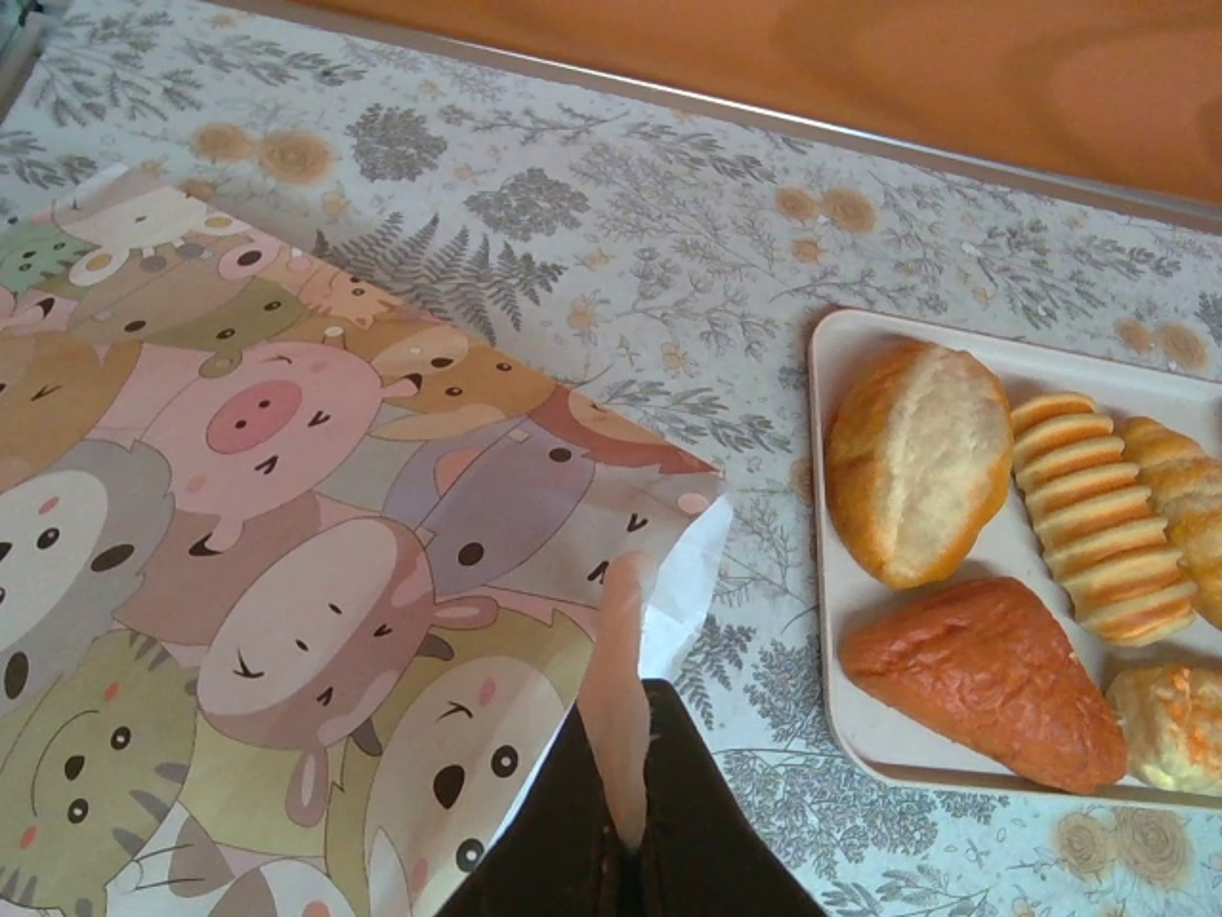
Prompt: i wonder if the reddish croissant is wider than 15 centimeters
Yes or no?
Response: no

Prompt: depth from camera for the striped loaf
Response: about 39.9 centimeters

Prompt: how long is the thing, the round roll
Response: about 13.5 centimeters

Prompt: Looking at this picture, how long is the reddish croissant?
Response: about 12.5 centimeters

